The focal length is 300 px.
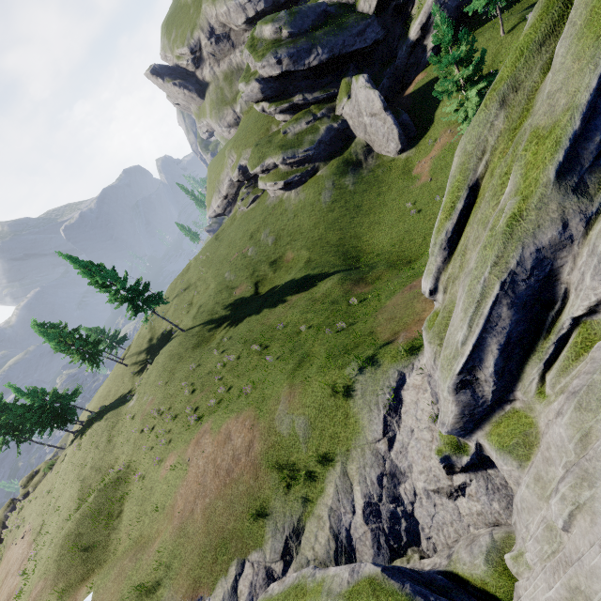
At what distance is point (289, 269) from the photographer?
116 ft

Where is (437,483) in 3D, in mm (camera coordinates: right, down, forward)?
(4870, 6510, 10711)

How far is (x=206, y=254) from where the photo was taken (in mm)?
52750

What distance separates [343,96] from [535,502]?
1658 inches

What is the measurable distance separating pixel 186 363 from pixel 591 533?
3252 centimetres

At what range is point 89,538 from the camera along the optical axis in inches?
885

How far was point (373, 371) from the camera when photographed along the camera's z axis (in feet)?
45.5

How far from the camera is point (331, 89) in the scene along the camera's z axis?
38.5 metres

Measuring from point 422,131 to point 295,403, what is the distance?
106 ft

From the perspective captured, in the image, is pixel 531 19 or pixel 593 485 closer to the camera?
pixel 593 485

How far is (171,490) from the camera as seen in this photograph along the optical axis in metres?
19.8

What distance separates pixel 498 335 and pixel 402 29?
4210 cm

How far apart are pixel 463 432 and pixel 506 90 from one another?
28.6ft

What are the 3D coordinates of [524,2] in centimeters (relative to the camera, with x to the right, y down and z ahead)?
(2132, -2839, 2861)

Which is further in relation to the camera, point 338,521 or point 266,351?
point 266,351

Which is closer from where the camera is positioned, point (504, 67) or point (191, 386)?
point (504, 67)

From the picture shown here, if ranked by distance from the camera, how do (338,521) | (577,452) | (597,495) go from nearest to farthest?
(597,495)
(577,452)
(338,521)

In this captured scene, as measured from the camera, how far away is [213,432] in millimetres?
19844

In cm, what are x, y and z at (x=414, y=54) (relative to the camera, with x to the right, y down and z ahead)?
(1312, -2824, 3456)

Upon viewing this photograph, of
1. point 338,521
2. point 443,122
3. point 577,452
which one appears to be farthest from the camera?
point 443,122

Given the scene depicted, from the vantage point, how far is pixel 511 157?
6352 millimetres

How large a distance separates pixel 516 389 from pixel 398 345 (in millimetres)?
6563

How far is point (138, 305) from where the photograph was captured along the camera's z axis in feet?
114
